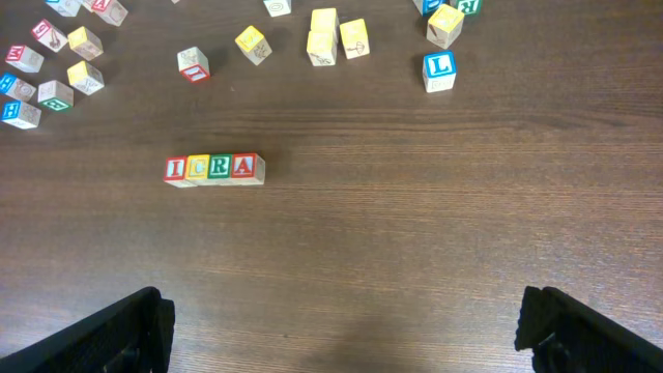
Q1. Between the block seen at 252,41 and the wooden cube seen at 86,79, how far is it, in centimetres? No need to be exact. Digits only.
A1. 26

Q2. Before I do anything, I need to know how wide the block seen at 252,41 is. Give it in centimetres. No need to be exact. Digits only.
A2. 4

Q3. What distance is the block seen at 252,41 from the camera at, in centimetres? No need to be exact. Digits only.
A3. 44

